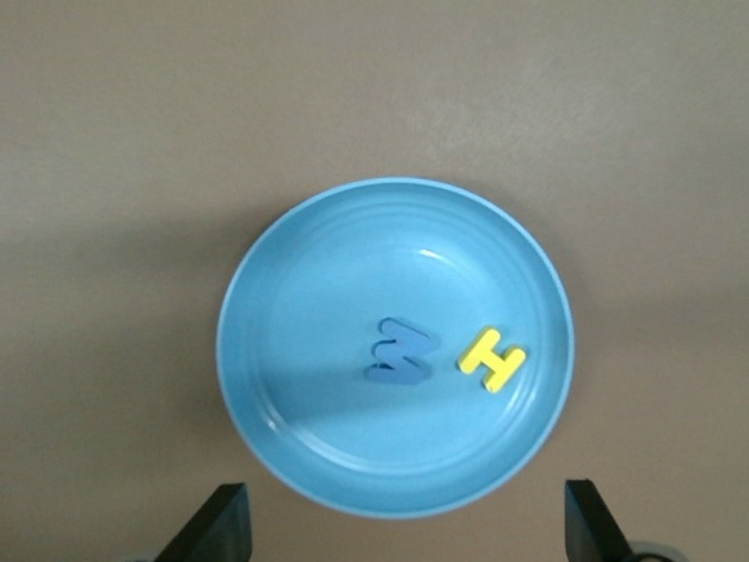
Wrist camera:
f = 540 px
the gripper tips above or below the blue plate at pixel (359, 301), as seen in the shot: below
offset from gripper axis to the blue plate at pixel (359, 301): 4 centimetres left; 4 centimetres up
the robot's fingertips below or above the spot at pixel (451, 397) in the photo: below
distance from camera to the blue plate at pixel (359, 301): 31 centimetres
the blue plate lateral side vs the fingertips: left
